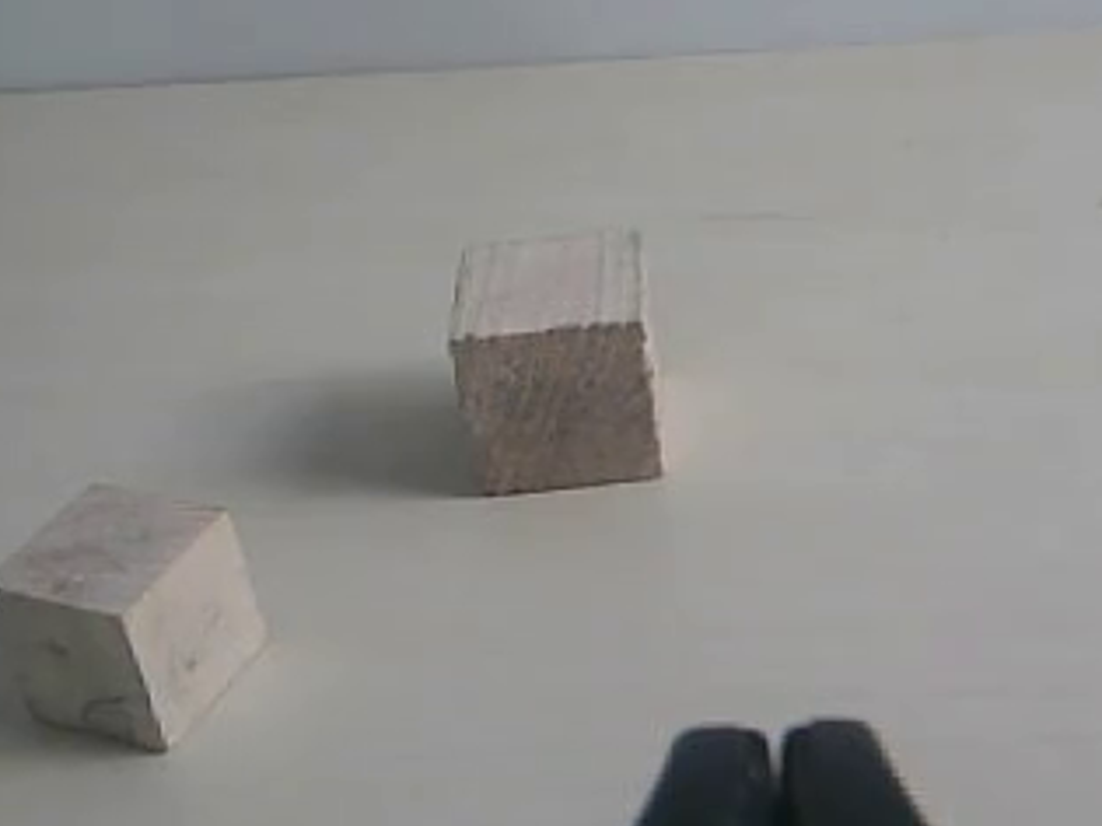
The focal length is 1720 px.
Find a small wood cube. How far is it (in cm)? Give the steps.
Location: (124, 614)
Endpoints: (28, 707), (231, 525)
Apparent size = √((231 − 28)² + (707 − 525)²) = 273 px
Actual size ≈ 6.1 cm
Depth = focal length × actual size ÷ apparent size = 1720 × 6.1 ÷ 273 = 38.4 cm
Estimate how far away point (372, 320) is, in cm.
53.8
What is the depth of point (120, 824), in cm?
36.9
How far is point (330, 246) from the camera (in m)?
0.583
